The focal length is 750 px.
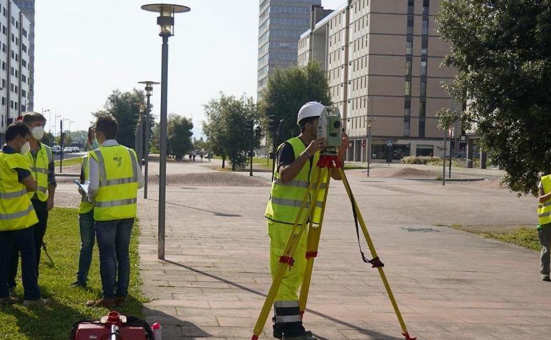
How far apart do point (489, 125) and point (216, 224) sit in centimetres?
630

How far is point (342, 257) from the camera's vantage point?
39.0 ft

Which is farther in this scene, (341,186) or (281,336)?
(341,186)

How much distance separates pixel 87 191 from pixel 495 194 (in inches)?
1125

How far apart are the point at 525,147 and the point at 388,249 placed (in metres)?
3.59

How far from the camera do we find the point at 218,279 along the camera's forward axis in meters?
9.10

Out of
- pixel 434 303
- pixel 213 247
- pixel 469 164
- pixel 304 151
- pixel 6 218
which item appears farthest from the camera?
pixel 469 164

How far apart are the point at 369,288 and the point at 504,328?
7.58 feet

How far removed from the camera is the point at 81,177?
7.53 metres

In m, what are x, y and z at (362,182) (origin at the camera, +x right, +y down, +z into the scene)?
(5.10, 0.71, 44.04)

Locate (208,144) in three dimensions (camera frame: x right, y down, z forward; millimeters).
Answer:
(-5941, -2276, 66751)

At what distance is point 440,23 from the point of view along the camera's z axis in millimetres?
15530

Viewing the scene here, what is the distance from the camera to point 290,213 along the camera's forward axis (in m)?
5.94

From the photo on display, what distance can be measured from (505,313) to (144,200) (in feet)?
58.1

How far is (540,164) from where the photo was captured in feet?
48.1

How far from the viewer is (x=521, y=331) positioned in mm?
6772

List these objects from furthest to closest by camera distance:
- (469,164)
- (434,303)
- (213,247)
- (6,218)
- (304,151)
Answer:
(469,164)
(213,247)
(434,303)
(6,218)
(304,151)

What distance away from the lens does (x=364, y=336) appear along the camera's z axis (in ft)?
20.7

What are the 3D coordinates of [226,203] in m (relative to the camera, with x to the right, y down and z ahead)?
(-1.60, 1.08, 24.48)

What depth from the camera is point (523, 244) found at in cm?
1541

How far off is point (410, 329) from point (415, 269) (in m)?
4.34

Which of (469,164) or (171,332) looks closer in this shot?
(171,332)

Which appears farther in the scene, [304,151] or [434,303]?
[434,303]
